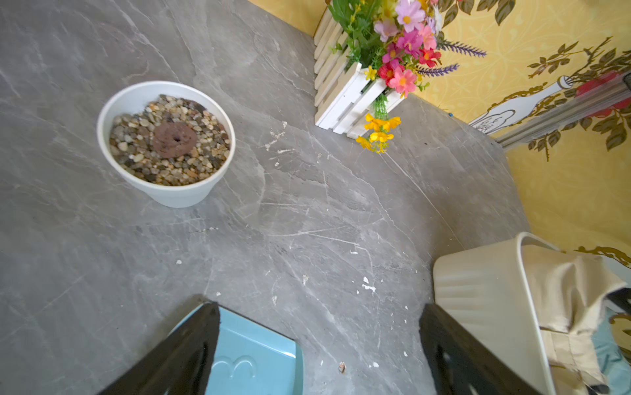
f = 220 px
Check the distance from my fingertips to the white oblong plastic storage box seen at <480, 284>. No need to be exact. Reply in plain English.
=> 306 mm.
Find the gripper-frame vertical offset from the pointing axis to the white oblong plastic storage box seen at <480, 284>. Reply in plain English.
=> The gripper should go 150 mm down.
